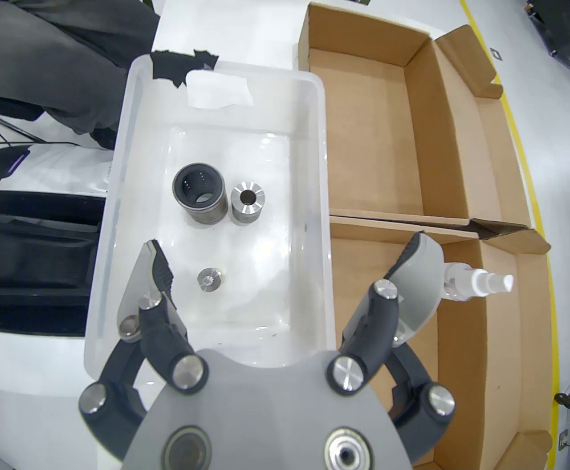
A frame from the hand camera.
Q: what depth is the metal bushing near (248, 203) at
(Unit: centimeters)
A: 25 cm
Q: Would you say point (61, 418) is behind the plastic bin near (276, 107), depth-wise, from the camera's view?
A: Yes
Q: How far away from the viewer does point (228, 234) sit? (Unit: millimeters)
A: 280 mm
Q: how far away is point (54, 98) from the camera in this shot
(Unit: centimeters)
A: 38 cm
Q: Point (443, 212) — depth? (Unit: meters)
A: 0.29 m
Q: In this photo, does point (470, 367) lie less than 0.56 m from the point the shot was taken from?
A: Yes
